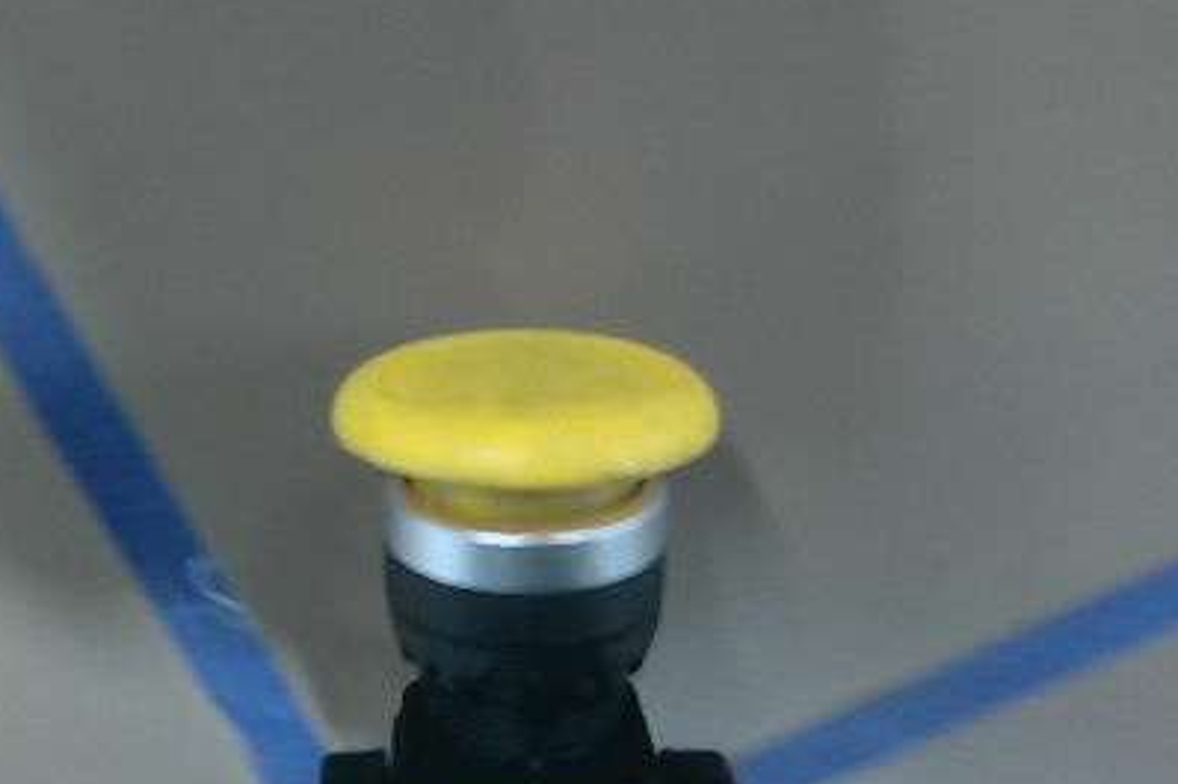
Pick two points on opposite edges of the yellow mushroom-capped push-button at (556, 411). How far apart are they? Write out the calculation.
Real size ≈ 4.1 cm
Endpoints: (332, 411), (717, 411)
Apparent size = 717 - 332 = 385 px
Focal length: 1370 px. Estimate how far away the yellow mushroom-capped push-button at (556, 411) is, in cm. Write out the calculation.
Depth = focal length * real size / apparent size = 1370 * 4.1 / 385 = 14.6 cm
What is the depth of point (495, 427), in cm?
13.5
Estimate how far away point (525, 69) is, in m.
0.177
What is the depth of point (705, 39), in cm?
17.7
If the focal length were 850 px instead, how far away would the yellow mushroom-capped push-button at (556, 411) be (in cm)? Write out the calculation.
Depth = focal length * real size / apparent size = 850 * 4.1 / 385 = 9.1 cm
